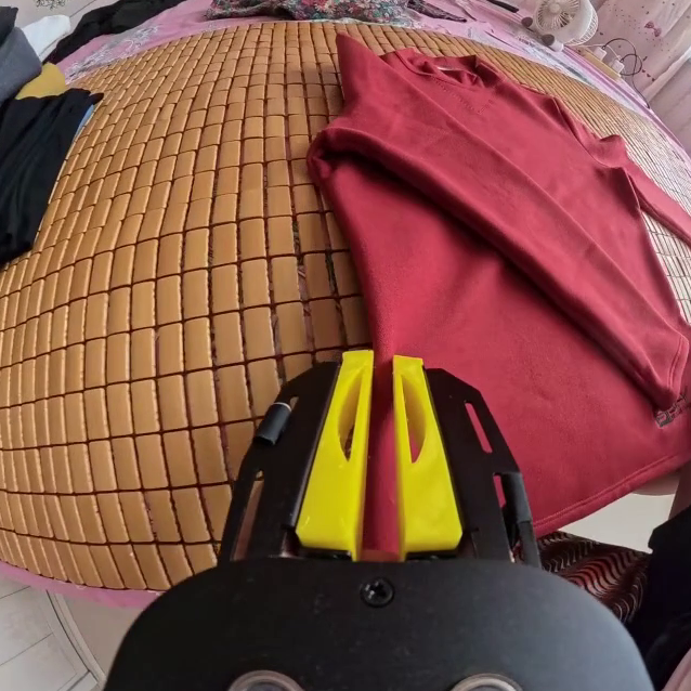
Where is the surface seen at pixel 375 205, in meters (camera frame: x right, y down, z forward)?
(0.023, -0.118, 0.241)

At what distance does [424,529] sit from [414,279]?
0.185m

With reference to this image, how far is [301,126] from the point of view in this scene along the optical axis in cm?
28.5

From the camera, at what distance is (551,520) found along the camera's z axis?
188 mm

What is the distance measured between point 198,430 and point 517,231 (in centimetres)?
31.7

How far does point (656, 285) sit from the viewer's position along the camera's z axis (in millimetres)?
259

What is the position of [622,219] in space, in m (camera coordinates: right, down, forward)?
(0.381, -0.185, 0.290)

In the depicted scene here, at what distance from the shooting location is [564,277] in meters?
0.232

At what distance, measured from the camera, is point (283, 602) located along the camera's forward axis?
44mm

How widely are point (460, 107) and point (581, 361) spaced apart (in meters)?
0.361

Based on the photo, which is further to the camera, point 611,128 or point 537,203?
point 611,128

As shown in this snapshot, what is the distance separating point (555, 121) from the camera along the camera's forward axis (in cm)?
34.3

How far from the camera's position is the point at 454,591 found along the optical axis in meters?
0.042

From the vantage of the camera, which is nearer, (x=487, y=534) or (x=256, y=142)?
(x=487, y=534)

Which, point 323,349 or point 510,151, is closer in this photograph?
point 323,349

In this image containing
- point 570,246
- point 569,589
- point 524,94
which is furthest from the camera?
point 524,94

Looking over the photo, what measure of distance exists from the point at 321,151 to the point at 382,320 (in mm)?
177

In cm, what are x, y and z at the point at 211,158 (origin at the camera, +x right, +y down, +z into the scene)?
(-14.1, -18.8, 26.4)

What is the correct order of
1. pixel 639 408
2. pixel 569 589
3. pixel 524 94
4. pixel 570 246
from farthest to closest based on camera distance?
pixel 524 94 → pixel 570 246 → pixel 639 408 → pixel 569 589

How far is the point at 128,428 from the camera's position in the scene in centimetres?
19.2

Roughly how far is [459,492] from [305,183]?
276 millimetres

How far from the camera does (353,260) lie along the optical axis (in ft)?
0.780

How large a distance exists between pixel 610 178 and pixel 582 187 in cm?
8.7
